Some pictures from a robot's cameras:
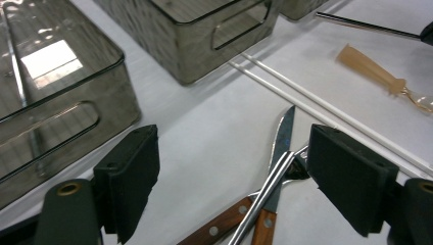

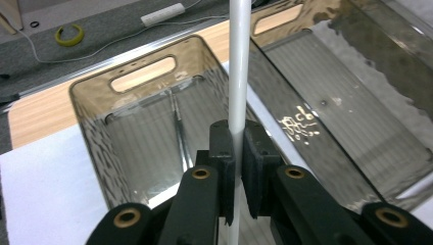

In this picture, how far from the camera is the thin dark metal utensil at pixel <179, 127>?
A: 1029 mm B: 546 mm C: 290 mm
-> C
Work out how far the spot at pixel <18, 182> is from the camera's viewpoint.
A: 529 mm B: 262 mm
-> B
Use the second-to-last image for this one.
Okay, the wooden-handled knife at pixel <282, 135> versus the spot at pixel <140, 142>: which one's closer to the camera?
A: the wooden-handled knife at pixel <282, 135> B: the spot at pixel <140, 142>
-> B
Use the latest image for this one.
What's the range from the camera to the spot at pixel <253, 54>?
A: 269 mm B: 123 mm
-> A
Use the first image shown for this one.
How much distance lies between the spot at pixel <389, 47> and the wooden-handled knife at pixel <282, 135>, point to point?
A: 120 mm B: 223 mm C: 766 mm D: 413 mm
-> B
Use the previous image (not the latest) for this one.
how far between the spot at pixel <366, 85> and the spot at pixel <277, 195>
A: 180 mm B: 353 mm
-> A
